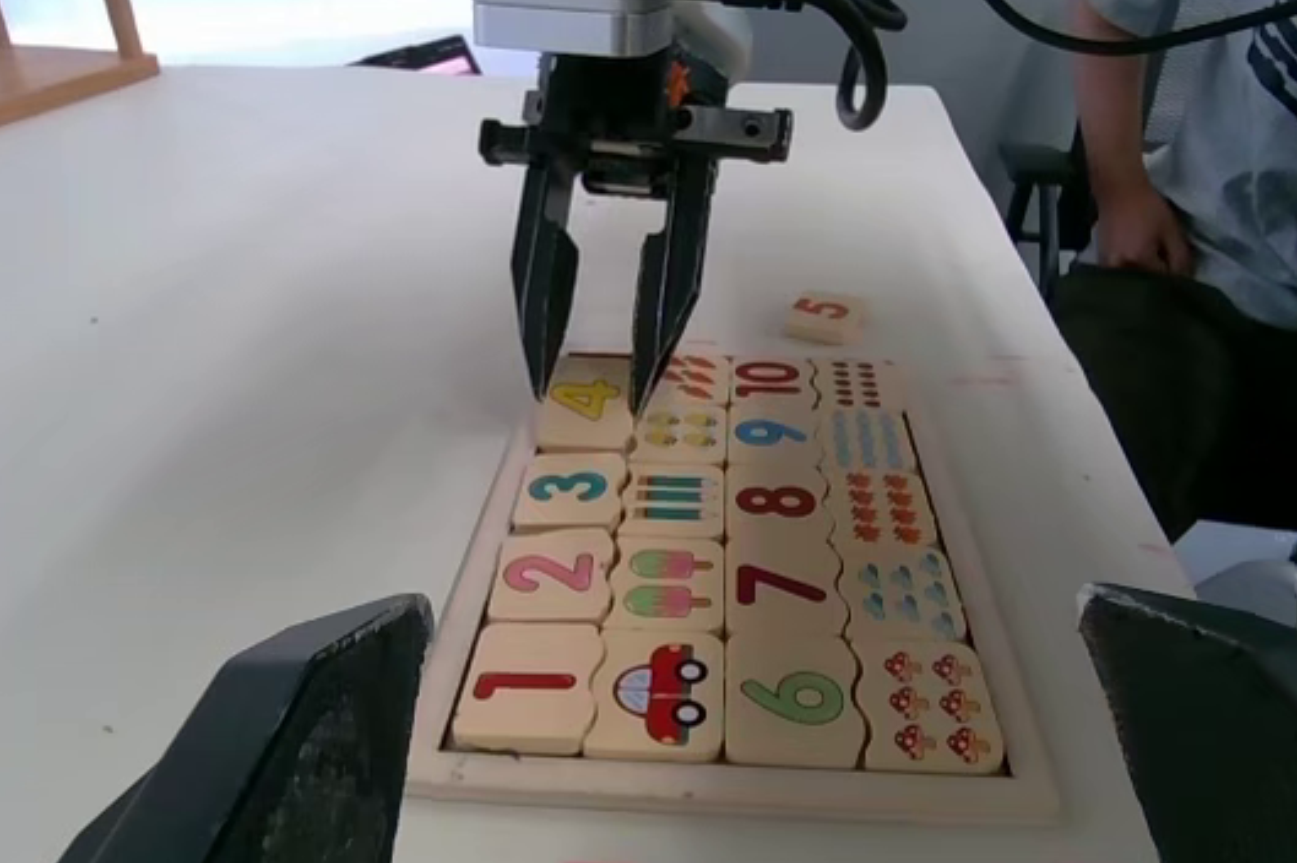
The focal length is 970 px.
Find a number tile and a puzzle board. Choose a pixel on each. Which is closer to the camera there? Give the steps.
Number tile: pixel (658, 682), depth ≈ 20.6 cm
Puzzle board: pixel (724, 601), depth ≈ 22.9 cm
Comparison: 20.6 < 22.9
Answer: number tile
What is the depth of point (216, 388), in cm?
32.1
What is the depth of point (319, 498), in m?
0.268
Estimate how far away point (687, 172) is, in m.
0.296
